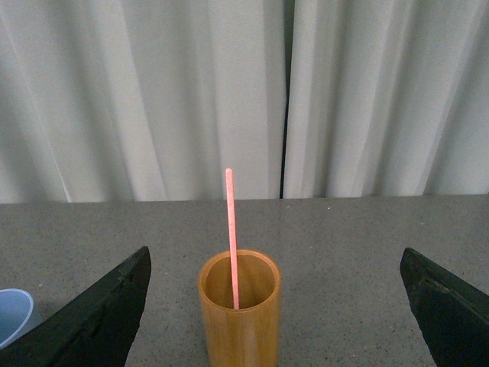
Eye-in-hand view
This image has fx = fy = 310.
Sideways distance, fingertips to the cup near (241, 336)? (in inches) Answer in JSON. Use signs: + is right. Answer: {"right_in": -0.4}
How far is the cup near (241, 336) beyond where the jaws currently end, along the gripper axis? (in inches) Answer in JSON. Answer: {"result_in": 3.7}
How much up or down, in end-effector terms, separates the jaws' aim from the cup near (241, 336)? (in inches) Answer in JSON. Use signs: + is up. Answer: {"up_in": -7.3}
